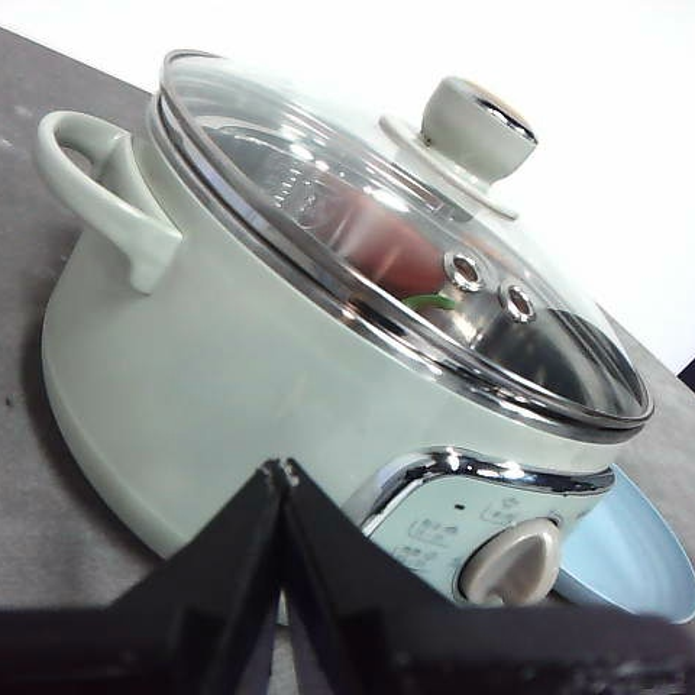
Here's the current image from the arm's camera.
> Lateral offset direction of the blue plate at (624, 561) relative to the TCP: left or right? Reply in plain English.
Right!
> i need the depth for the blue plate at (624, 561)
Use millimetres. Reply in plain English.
About 445 mm from the camera.
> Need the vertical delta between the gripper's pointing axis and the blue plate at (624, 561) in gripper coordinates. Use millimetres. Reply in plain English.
I'd say 218 mm down.
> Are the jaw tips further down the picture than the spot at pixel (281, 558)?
No.
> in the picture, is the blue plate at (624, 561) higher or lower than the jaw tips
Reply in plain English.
The blue plate at (624, 561) is lower in the picture.
